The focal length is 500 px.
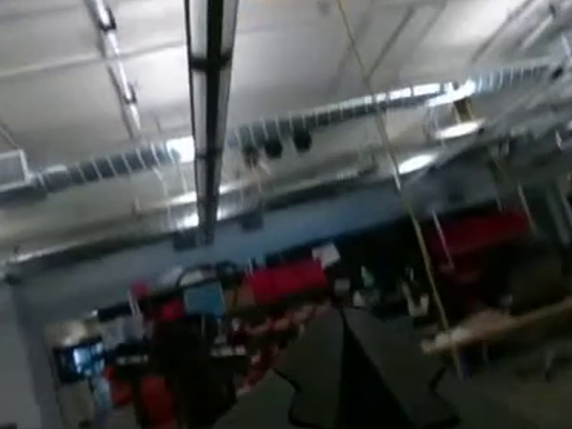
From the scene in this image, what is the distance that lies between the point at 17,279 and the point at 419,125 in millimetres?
4024

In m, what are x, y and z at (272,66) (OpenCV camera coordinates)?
(-0.097, -1.102, 3.779)

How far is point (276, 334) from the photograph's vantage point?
233.4 centimetres

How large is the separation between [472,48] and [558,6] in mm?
704

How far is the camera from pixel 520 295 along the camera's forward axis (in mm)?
2649

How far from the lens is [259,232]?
465.5 centimetres

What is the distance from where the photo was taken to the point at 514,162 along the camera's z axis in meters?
4.80

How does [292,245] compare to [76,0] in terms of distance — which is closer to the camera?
[76,0]

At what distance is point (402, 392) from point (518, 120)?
5.37 m

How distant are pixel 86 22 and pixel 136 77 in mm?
541

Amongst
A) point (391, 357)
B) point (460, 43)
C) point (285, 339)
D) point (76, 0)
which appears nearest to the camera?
point (391, 357)

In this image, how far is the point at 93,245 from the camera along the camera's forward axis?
15.112 ft

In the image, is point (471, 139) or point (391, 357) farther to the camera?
point (471, 139)

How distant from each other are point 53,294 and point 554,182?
15.829 feet

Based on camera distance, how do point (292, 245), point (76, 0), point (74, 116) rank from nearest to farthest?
point (76, 0)
point (74, 116)
point (292, 245)

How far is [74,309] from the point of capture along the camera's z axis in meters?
4.45

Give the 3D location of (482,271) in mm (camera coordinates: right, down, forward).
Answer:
(1754, 512, 4389)

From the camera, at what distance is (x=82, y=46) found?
3.24 meters

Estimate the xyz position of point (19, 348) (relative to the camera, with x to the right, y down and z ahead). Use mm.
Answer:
(-2368, 1189, 4327)

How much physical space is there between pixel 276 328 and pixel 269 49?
2.14 metres

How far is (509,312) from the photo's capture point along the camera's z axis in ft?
8.31

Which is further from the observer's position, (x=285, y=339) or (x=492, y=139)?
(x=492, y=139)

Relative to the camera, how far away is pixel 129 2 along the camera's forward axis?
9.997 feet
